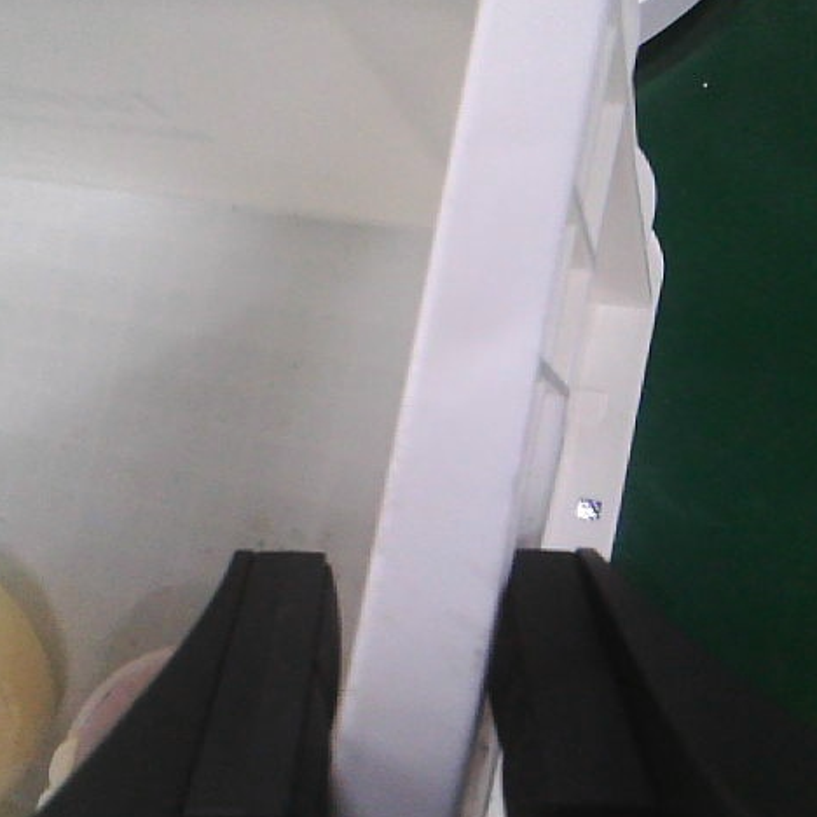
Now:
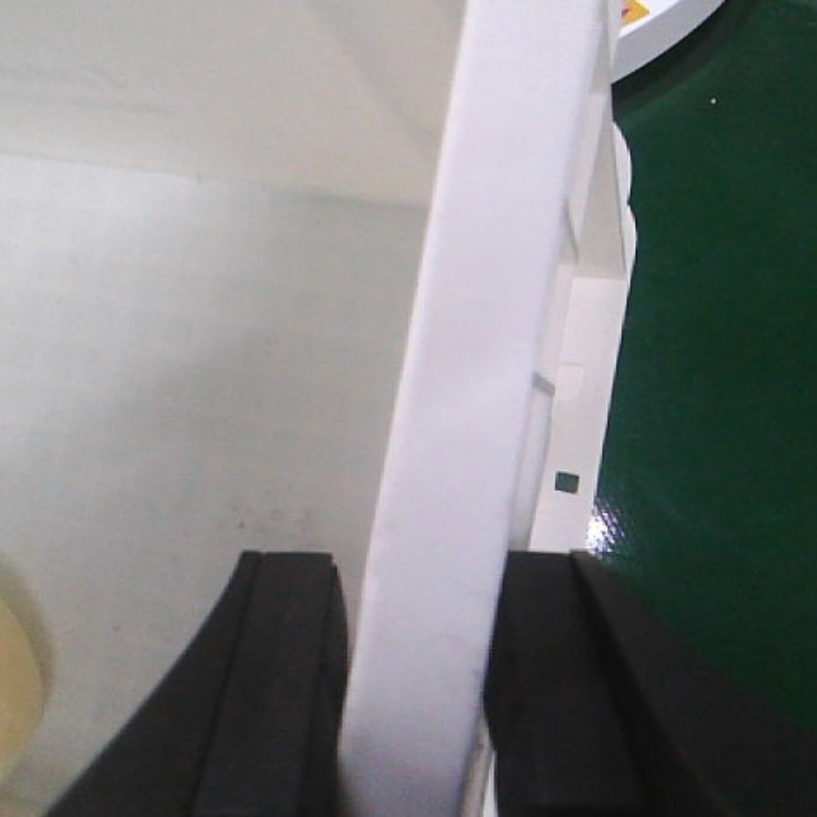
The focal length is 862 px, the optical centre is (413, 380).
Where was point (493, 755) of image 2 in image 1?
[500, 755]
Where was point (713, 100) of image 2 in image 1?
[704, 84]
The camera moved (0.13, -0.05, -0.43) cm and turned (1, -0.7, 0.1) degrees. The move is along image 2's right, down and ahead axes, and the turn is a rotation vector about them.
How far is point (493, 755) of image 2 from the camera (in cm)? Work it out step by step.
Match in image 1: (500, 755)
Lens distortion: small
Corrected for the turn = (500, 755) rotated by (-1, 0.7, -0.1) degrees = (512, 773)
Parallax in x = 512 − 493 = 19 px
Pixels from centre = 512 − 413 = 99 px
Depth = (focal length × move right − pixels from centre × move ahead) / parallax = (862 × 0.13 − 99 × (-0.43)) / 19 = (112.06 − (-42.57)) / 19 = 154.63 / 19 = 8.1 cm
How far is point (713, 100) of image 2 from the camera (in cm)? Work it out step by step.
Match in image 1: (704, 84)
Lens distortion: small
Corrected for the turn = (704, 84) rotated by (-1, 0.7, -0.1) degrees = (714, 99)
Parallax in x = 714 − 713 = 1 px, too small to triangulate
Estimated depth ≈ 49.5 cm
